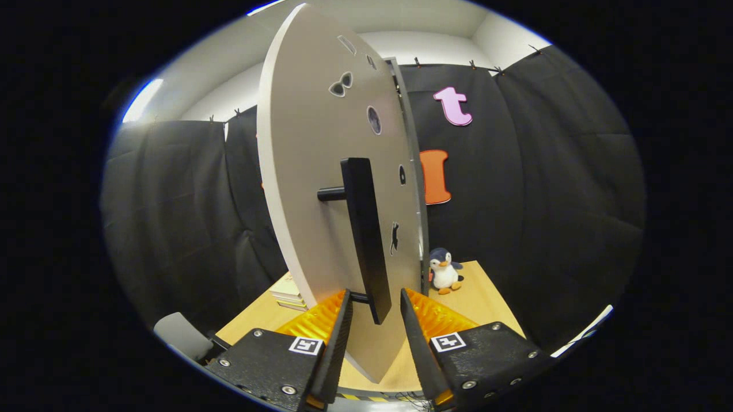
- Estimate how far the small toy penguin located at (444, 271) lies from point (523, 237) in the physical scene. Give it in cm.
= 58.7
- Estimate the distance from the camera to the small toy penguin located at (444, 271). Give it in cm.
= 64.3
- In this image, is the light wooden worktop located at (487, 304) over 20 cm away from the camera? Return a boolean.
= true
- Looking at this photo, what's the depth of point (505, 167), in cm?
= 74.4
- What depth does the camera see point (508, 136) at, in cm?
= 70.4
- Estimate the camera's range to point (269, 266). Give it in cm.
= 110.6
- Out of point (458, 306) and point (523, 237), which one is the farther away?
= point (523, 237)
